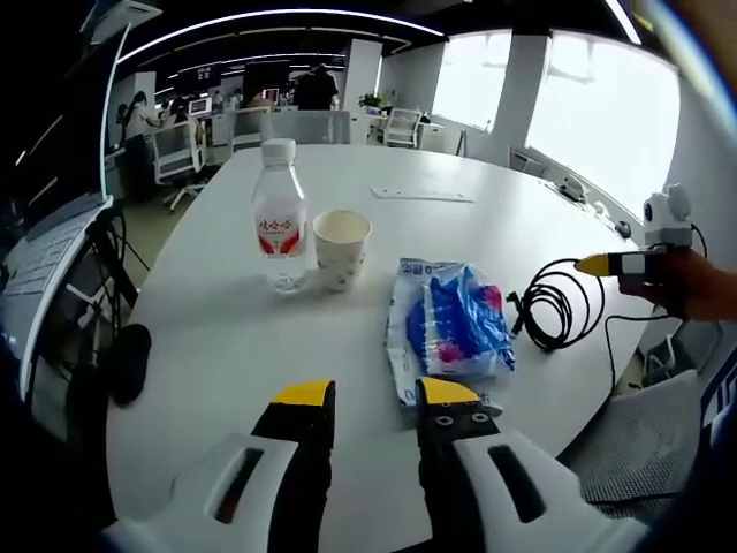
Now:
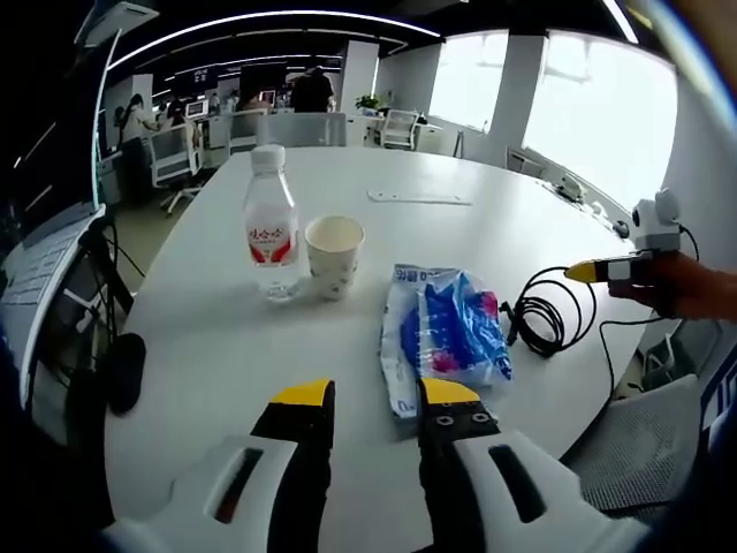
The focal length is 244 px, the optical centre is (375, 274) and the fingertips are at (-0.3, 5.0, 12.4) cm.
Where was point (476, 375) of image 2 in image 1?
[480, 365]
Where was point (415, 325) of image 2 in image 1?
[420, 317]
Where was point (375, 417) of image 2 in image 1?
[381, 408]
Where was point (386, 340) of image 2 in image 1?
[392, 331]
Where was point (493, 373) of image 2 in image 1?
[497, 364]
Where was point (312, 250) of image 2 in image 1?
[320, 242]
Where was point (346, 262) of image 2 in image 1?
[353, 253]
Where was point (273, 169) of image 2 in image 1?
[283, 162]
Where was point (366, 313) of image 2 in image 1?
[372, 305]
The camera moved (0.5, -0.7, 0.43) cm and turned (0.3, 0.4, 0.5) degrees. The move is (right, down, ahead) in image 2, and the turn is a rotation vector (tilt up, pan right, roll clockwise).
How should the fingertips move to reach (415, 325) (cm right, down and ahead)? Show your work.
Same point in image 1: (420, 317)
Lens distortion: small
Corrected for the turn = (420, 317) rotated by (-0.3, -0.4, -0.5) degrees = (419, 318)
Disparity in y = 318 - 325 = -7 px, too small to triangulate
Depth: about 26.2 cm
Right of the camera = (x - centre x) * depth / focal length = (415 - 375) * 26.2 / 244 = 4.3 cm
Down from the camera = (y - centre y) * depth / focal length = (325 - 274) * 26.2 / 244 = 5.5 cm
From the fingertips = (right, down, depth) - fingertips = (4.3, 5.5, 26.2) - (-0.3, 5.0, 12.4) = (4.6, 0.5, 13.8) cm
Between the fingers? no
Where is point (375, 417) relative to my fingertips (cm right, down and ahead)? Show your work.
Same point in image 1: (381, 408)
Lens distortion: too large to triangulate
Depth: about 19.1 cm
Right of the camera: about 0.0 cm
Down from the camera: about 12.7 cm
From the fingertips = (right, down, depth) - fingertips = (0.0, 12.7, 19.1) - (-0.3, 5.0, 12.4) = (0.3, 7.7, 6.7) cm
Between the fingers? no
